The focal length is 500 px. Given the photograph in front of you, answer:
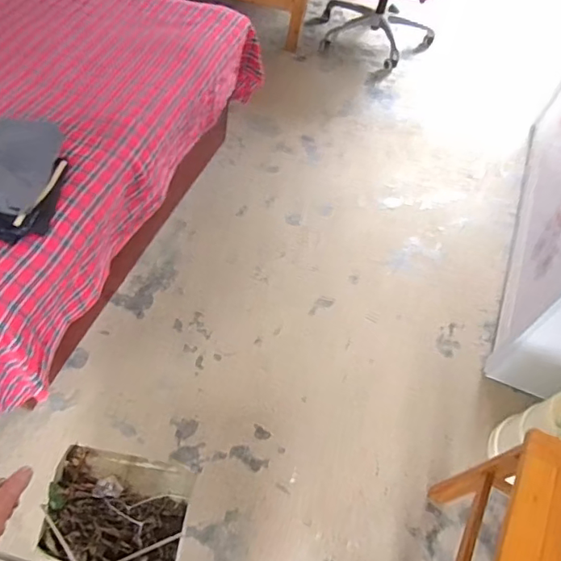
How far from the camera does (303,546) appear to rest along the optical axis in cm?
127.9

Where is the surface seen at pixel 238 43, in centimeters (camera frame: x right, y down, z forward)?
(-16.3, -83.4, 184.5)

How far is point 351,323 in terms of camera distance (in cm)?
175.7

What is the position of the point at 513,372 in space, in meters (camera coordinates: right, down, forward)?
(0.673, 0.279, 1.627)

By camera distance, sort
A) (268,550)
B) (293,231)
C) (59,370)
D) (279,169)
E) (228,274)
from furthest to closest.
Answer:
(279,169) → (293,231) → (228,274) → (59,370) → (268,550)

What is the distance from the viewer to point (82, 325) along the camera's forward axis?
5.196ft

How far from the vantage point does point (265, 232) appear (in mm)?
1972

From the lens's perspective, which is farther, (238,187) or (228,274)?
(238,187)

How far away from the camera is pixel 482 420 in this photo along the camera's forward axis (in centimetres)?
161.7

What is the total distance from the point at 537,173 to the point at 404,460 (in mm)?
1344

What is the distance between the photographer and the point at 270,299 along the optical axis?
177.4cm

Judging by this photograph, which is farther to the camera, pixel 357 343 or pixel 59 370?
pixel 357 343

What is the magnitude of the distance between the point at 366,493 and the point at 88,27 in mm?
1798

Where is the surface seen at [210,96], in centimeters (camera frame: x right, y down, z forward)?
(-24.7, -61.5, 172.3)

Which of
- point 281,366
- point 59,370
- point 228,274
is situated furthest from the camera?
point 228,274

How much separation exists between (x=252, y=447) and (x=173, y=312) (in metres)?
0.528

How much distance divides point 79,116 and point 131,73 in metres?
0.275

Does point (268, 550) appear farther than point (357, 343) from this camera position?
No

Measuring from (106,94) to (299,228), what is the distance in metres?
0.865

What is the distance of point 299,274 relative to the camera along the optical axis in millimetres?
1861

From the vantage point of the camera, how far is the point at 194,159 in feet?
6.653

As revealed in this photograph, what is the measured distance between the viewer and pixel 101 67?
160.0 cm

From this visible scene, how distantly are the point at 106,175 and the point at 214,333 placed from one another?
0.628m
